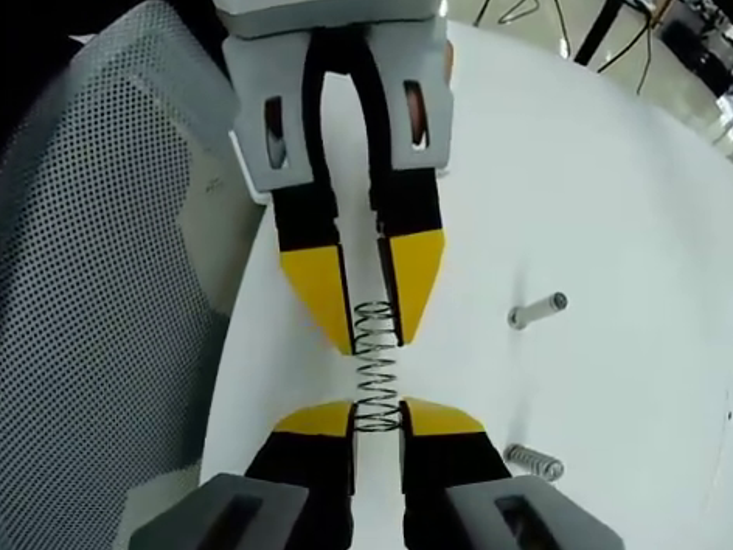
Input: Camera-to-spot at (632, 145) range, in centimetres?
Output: The camera is 29.7 cm from the spot at (632, 145).
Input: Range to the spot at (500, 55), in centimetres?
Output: Its depth is about 32.8 cm.
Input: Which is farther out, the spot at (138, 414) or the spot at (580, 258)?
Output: Farther: the spot at (580, 258)
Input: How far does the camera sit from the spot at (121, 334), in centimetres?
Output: 16.6 cm.
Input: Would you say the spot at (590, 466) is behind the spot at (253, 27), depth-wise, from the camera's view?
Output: Yes
